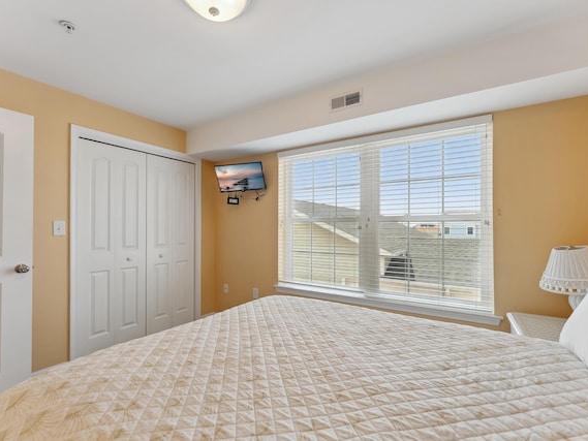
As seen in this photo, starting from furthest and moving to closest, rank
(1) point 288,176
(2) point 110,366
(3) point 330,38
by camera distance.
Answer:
(1) point 288,176
(3) point 330,38
(2) point 110,366

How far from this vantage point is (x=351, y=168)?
9.70ft

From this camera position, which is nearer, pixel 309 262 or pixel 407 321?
pixel 407 321

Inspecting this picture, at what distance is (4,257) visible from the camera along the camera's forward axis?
80.6 inches

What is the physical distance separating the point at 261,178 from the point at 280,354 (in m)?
2.43

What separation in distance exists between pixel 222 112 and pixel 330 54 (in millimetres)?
1385

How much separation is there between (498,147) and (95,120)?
3404 mm

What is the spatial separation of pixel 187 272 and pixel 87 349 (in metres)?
1.23

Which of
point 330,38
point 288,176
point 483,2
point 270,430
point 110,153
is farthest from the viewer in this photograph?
point 288,176

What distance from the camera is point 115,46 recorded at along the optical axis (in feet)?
6.19

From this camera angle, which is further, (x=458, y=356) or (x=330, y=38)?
(x=330, y=38)

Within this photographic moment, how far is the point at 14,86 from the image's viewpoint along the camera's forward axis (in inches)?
87.2

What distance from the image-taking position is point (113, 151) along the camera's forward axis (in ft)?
9.42

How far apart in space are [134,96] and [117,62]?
561 millimetres

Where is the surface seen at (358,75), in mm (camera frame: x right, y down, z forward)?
(497, -1119, 2270)

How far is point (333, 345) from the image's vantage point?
130 centimetres

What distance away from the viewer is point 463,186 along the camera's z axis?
2379 mm

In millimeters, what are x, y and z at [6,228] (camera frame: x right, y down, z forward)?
(-1993, 57, 2053)

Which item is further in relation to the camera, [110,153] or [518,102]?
[110,153]

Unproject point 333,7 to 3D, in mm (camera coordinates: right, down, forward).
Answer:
(209, -1129, 1557)

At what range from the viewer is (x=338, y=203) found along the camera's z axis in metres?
3.05

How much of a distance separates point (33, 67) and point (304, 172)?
93.4 inches

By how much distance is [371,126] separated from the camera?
2554 mm
